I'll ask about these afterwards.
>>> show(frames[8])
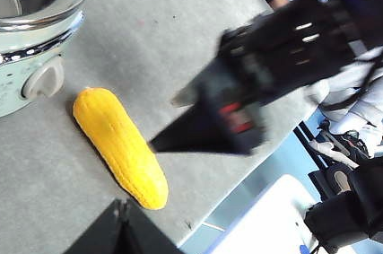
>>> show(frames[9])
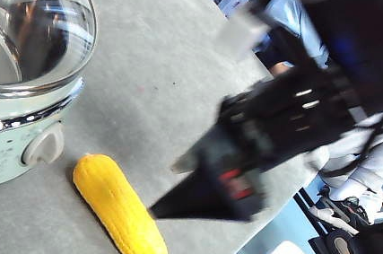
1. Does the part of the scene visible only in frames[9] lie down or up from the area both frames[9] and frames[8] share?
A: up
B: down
A
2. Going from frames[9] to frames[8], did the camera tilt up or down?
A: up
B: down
B
